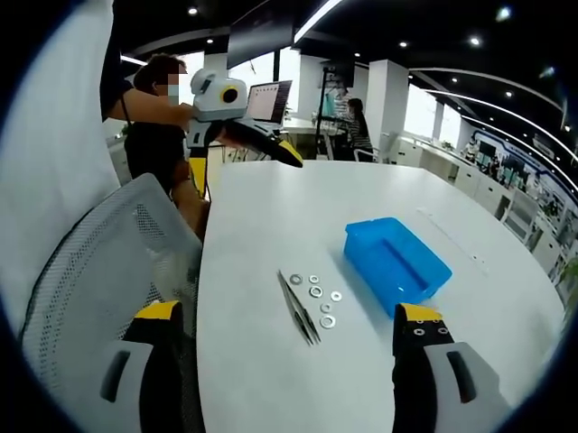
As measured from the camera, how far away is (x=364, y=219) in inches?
16.32

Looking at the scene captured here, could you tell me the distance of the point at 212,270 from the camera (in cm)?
26.8

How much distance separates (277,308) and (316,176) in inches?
19.28

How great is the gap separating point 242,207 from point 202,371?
34.8 cm

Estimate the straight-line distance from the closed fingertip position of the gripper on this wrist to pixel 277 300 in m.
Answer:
0.12

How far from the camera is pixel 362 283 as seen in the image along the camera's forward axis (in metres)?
0.26

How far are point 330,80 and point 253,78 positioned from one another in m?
2.66

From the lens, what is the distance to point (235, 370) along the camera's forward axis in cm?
15.0

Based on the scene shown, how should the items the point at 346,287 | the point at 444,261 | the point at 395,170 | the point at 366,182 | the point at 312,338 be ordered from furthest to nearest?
1. the point at 395,170
2. the point at 366,182
3. the point at 444,261
4. the point at 346,287
5. the point at 312,338

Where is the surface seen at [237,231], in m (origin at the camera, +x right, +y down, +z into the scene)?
(-0.101, 0.021, 0.354)

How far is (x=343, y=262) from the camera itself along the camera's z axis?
301 millimetres

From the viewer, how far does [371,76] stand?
3232 mm

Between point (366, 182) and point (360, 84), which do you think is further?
point (360, 84)

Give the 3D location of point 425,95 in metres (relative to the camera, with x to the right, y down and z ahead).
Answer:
(3.873, -3.579, 3.503)

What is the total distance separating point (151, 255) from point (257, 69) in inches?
176.00

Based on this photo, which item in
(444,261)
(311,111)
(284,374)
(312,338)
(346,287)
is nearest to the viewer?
(284,374)

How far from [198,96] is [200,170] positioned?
0.11m

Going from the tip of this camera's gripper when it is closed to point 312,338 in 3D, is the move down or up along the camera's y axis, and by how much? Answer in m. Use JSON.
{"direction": "down", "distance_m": 0.076}

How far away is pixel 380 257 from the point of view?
0.31m

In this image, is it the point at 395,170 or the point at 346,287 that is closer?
the point at 346,287

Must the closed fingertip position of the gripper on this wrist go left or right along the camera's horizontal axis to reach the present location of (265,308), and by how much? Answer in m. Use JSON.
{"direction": "left", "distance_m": 0.035}

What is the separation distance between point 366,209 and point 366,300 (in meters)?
0.27

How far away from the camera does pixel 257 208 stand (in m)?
0.43

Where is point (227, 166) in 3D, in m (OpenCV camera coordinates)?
(-0.241, -0.207, 0.683)

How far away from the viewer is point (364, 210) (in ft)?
1.48

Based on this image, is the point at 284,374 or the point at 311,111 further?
the point at 311,111

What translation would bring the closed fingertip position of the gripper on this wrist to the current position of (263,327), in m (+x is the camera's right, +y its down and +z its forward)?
(-0.036, 0.066, 0.076)
